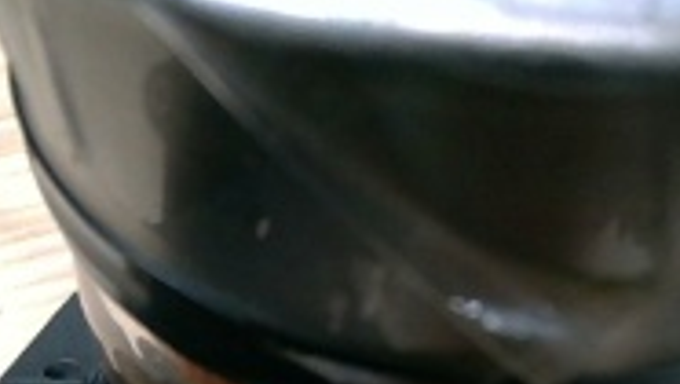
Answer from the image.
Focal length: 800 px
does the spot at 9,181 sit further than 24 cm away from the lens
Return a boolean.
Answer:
false
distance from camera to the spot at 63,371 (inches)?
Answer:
I'd estimate 3.0 in.
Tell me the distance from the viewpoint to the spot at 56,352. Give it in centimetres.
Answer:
Around 7.9 cm.
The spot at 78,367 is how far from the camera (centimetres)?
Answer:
It's 7.6 cm away.
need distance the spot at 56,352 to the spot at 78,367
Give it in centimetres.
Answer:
Best guess: 0.4 cm.
